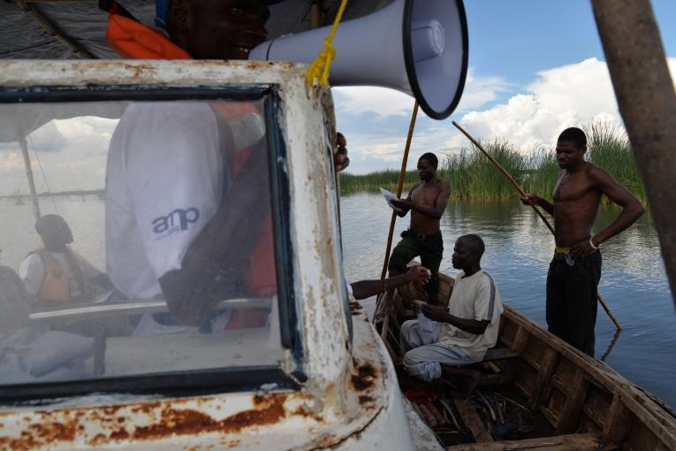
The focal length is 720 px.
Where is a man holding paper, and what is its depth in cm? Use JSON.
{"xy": [456, 323], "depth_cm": 474.8}
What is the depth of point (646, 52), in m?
2.04
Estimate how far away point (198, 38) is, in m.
2.75
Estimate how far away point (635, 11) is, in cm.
203.9
